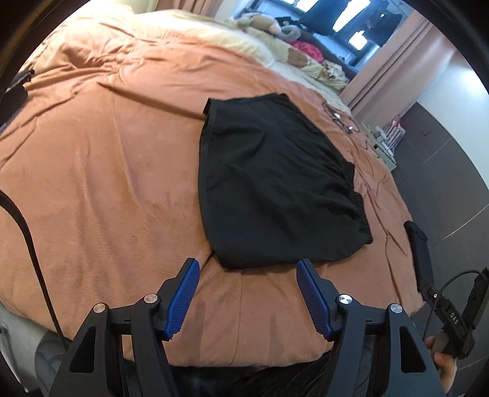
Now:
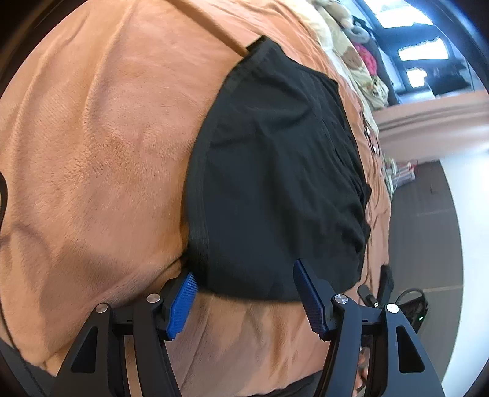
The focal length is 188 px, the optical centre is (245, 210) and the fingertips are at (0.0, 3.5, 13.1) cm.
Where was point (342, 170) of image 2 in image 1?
[312, 163]
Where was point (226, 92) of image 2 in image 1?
[203, 154]
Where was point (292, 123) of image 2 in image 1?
[254, 152]
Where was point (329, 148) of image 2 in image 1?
[294, 152]
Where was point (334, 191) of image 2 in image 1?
[308, 181]
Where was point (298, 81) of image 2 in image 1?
[247, 119]
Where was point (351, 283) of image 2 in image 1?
[359, 244]
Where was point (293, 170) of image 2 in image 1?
[267, 182]
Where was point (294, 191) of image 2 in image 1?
[270, 194]
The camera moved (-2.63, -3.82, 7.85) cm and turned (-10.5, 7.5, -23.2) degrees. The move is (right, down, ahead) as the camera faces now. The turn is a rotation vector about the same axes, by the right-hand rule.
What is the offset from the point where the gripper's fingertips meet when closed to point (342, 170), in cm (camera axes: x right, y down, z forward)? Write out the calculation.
In image 1: (312, 163)
Lens distortion: too large to triangulate
Estimated depth ~ 25.1 cm
Right of the camera ~ 14.6 cm
Down from the camera ~ -6.0 cm
Offset = (right, down, depth) - fingertips = (14.6, -6.0, 25.1) - (0.0, 3.5, 13.1) = (14.6, -9.5, 12.0) cm
Between the fingers? no
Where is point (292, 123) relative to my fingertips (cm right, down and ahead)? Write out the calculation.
In image 1: (254, 152)
Lens distortion: too large to triangulate
Estimated depth ~ 18.0 cm
Right of the camera ~ 4.9 cm
Down from the camera ~ -9.2 cm
Offset = (right, down, depth) - fingertips = (4.9, -9.2, 18.0) - (0.0, 3.5, 13.1) = (4.9, -12.7, 4.9) cm
Between the fingers? no
